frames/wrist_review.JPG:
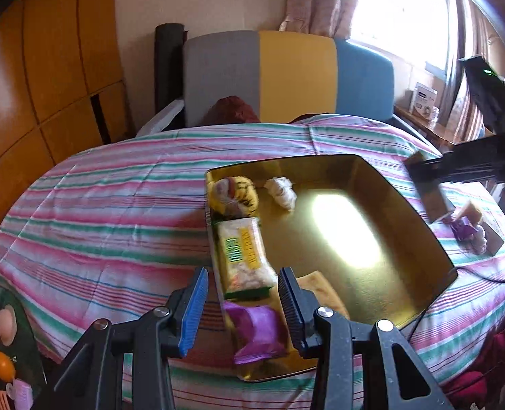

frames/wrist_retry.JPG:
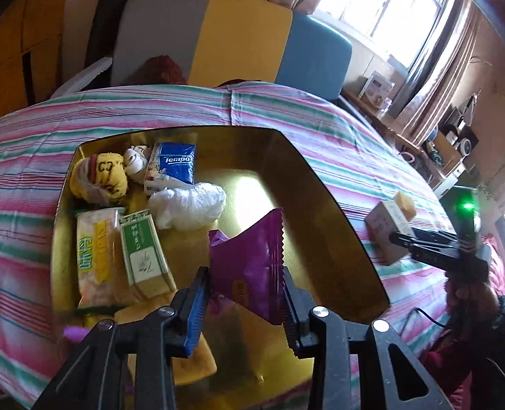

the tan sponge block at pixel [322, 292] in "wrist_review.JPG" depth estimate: 18 centimetres
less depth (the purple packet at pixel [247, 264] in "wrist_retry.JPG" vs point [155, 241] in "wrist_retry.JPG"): the purple packet at pixel [247, 264] in "wrist_retry.JPG"
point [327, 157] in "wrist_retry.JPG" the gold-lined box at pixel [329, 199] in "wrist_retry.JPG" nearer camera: the gold-lined box at pixel [329, 199] in "wrist_retry.JPG"
